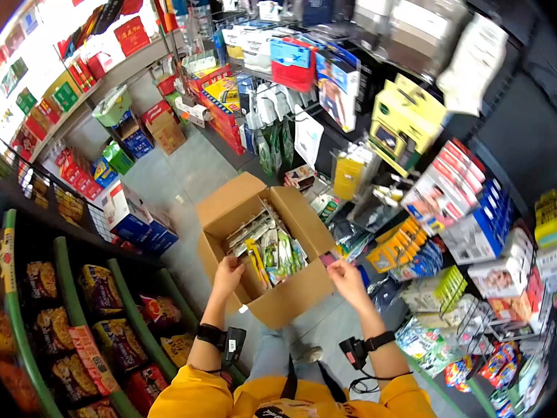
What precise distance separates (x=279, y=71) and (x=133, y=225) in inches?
39.69

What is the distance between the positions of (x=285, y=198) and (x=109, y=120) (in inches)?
63.62

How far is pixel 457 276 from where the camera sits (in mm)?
551

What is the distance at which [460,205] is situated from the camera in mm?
349

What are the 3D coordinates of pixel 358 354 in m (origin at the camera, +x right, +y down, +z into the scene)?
(0.147, 0.271, 0.311)

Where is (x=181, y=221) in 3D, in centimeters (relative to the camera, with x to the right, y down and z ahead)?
(-76.0, 9.9, 155.5)

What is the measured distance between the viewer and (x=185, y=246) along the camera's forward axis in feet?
4.414

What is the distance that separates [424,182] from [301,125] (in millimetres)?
429

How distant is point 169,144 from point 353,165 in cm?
158.3

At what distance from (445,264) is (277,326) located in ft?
2.340

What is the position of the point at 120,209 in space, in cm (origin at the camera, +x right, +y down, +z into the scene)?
(-82.0, 0.2, 89.6)

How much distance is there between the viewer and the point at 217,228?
33.37 inches

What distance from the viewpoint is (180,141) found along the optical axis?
1718 mm

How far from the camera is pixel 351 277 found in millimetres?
396

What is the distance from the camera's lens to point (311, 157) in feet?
2.400

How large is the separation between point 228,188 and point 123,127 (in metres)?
1.384

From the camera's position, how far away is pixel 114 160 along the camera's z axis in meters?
1.483

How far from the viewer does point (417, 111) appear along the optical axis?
1.028 ft
